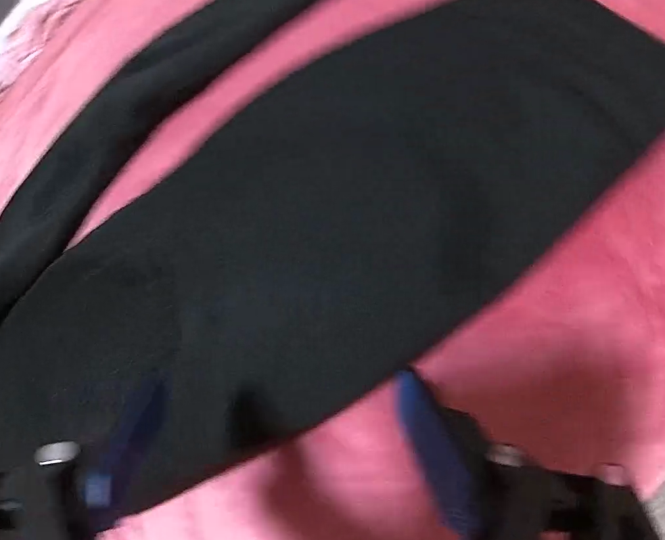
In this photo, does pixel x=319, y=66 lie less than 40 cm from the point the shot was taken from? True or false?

true

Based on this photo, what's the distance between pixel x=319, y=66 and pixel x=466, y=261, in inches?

about 5.5 in

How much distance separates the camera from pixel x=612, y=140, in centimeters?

about 13.2 cm

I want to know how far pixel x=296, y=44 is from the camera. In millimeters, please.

about 243 mm

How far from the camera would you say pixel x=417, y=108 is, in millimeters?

about 173 mm

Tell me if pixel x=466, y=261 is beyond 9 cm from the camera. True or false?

true

